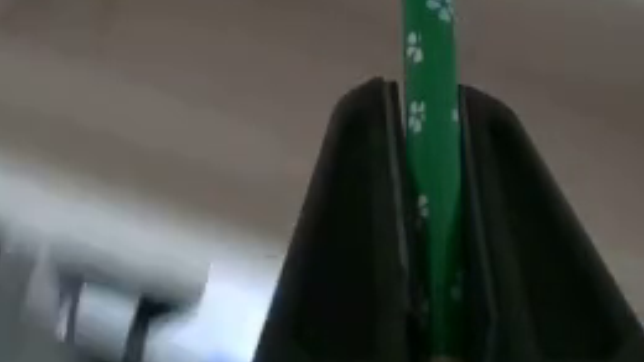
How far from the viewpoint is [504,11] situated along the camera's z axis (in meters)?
0.38

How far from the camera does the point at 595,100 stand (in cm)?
39.6

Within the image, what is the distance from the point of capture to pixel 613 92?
39.4 cm

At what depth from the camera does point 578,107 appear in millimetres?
393

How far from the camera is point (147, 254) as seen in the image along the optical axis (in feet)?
0.88

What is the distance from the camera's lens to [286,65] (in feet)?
1.13

